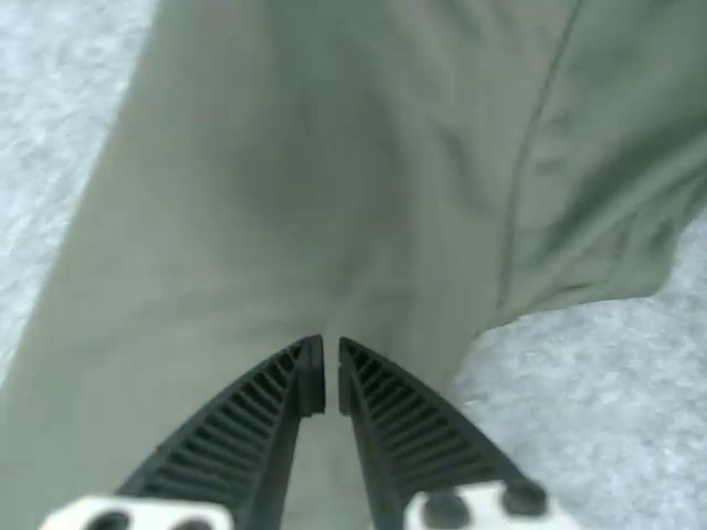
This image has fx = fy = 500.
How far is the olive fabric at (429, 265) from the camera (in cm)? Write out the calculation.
True size: about 23.2 cm
Opposite edges: (54, 265), (668, 265)
Size in pixels = 668 - 54 = 614 px
Depth = focal length * true size / size in pixels = 500 * 23.2 / 614 = 18.9 cm
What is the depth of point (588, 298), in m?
0.178
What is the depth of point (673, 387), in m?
0.177
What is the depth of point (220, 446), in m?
0.091
